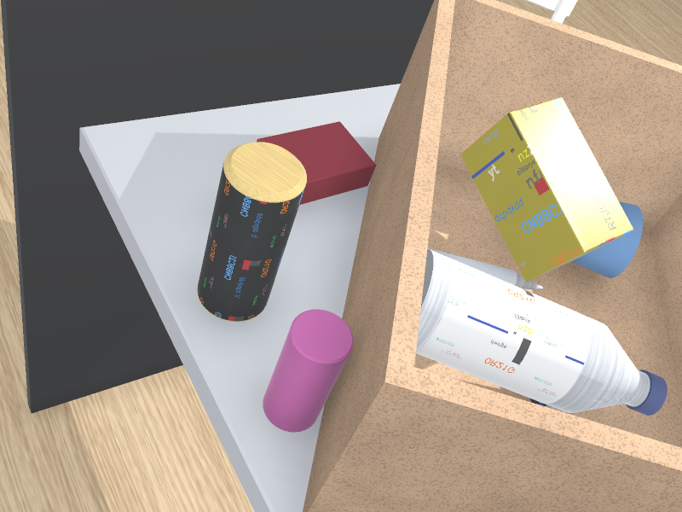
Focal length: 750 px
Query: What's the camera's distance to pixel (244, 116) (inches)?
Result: 27.7 inches
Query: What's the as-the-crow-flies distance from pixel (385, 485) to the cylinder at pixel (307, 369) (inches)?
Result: 3.2 inches
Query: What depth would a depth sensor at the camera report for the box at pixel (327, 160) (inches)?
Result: 25.7 inches
